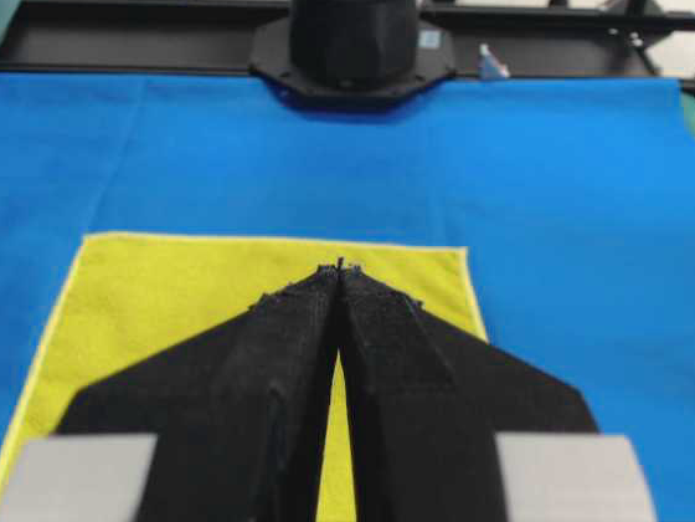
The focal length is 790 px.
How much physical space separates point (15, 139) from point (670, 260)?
1.613 ft

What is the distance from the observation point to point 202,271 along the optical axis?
0.508 meters

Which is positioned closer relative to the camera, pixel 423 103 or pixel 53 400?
pixel 53 400

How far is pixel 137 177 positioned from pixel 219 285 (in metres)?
0.135

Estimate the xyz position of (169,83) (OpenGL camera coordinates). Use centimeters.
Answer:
(-15.1, 15.0, -66.6)

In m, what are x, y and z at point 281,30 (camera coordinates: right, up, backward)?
(-0.061, 0.213, -0.730)

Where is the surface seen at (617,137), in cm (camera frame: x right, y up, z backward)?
(21.2, 9.7, -62.3)

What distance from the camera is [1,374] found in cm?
44.7

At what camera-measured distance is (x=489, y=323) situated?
0.491 meters

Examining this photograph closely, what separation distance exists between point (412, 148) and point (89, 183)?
0.244 meters

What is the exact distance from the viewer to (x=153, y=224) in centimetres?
54.4

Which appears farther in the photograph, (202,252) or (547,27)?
(547,27)

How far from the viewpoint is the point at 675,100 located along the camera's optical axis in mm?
661

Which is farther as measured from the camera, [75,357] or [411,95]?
[411,95]

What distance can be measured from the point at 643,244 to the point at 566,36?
31.0 cm

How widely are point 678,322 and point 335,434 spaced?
0.234 m

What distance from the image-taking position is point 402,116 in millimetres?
642

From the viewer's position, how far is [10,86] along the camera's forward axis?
0.660m

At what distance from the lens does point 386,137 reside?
622 mm

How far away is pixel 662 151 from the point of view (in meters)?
0.613

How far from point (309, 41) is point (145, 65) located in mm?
160
